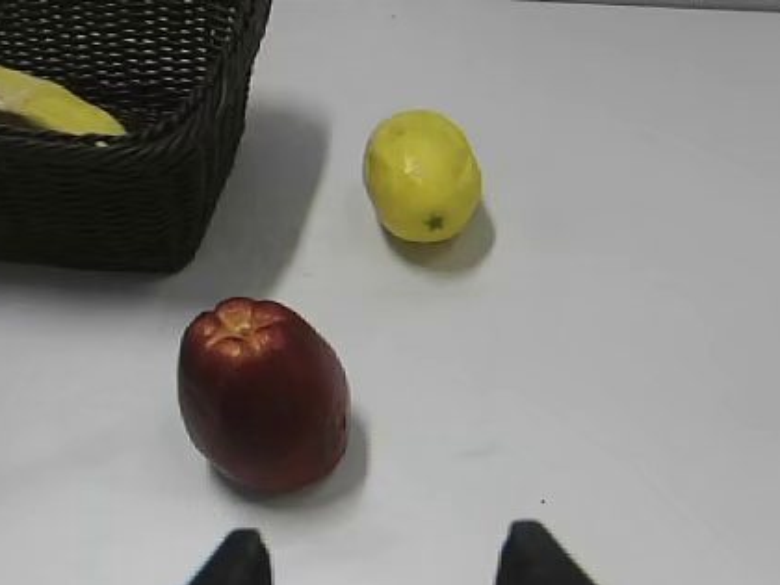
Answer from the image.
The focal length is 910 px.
would the lemon be more than 14 centimeters across
Return a boolean. Answer: false
would the red apple be more than 5 centimeters across
Return a boolean. Answer: true
Based on this photo, what's the distance between the lemon near x=424, y=177 and the red apple near x=264, y=394 (centimetres)? Answer: 17.0
